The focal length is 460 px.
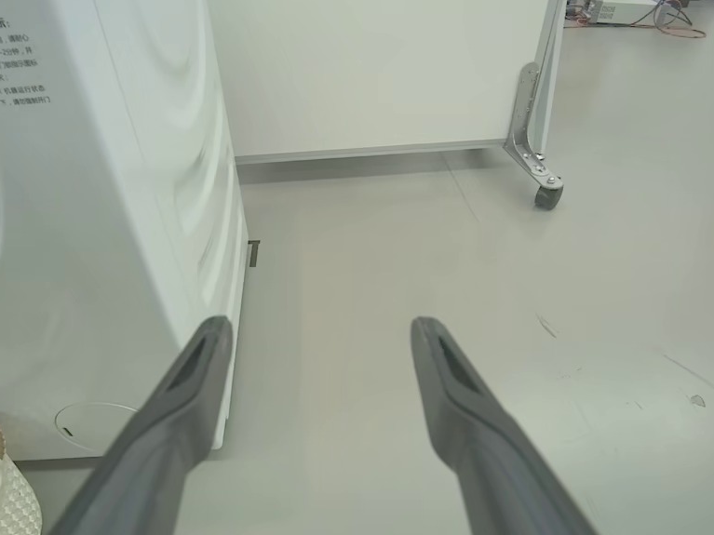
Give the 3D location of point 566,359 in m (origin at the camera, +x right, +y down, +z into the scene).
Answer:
(0.297, 0.133, 0.677)

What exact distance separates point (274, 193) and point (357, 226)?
257 millimetres

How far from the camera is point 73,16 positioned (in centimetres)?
24.8

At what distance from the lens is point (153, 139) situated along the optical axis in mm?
374

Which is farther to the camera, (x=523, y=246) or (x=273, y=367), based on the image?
(x=523, y=246)

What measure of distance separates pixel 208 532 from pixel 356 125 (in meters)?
0.867

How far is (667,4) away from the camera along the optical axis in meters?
2.724

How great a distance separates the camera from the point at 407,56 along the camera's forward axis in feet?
3.231

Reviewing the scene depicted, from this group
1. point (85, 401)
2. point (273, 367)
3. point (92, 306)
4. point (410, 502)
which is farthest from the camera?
point (273, 367)

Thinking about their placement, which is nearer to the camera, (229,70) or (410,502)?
(410,502)

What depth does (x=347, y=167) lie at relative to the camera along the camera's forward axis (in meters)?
1.230

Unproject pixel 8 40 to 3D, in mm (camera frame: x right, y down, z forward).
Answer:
(-187, -123, 234)

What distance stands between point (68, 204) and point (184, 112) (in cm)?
23.4

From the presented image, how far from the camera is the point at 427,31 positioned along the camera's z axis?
964 mm

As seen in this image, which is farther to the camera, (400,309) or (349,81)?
(349,81)

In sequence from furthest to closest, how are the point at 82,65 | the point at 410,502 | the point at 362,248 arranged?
the point at 362,248, the point at 410,502, the point at 82,65

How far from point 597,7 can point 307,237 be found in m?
2.606

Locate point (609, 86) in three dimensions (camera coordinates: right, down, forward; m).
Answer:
(0.841, -0.603, 1.703)

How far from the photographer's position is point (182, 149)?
1.537 feet

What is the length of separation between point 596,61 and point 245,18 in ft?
5.183

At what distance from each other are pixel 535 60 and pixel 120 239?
0.976 m

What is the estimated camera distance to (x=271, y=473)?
20.39 inches

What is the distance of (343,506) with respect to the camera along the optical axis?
1.600 ft
